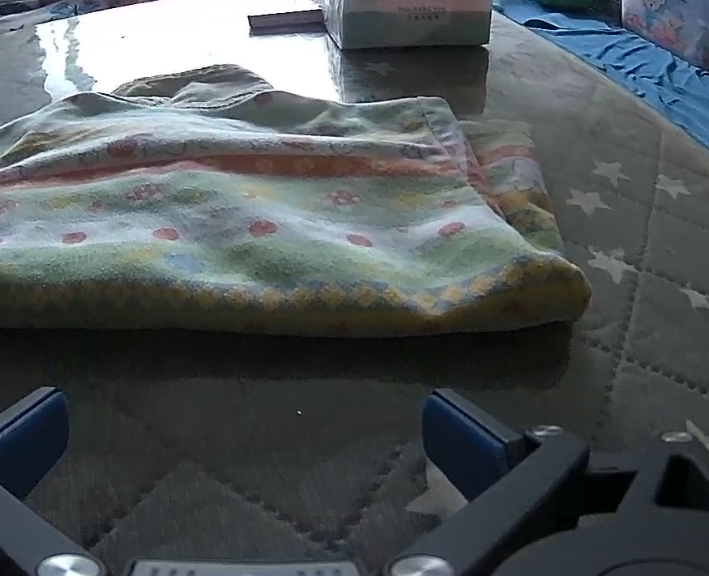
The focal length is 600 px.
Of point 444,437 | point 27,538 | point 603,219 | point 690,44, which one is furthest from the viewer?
point 690,44

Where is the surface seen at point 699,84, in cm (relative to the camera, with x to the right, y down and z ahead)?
(86.3, -46.4, 123.5)

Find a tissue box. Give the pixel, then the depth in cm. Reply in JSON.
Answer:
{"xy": [403, 10], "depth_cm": 41.2}

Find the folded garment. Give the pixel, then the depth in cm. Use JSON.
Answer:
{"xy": [197, 224], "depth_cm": 21.7}

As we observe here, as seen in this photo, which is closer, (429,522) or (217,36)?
(429,522)

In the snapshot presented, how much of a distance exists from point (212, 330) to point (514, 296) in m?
0.104

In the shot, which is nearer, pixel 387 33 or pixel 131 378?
pixel 131 378

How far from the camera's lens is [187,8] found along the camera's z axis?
0.544 metres

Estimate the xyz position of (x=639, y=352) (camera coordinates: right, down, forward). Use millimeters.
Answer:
(106, 25, 204)

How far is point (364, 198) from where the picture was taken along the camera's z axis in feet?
0.796

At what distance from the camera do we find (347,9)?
40.5 cm

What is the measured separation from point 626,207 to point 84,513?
26.6 centimetres

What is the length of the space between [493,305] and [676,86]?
4.411 feet

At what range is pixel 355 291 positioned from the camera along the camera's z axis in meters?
0.195

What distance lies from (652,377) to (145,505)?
172mm

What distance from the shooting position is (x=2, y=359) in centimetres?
19.1

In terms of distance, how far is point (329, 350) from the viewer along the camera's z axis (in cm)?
20.3

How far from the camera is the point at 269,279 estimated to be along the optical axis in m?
0.198

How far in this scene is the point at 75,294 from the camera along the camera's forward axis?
18.8cm
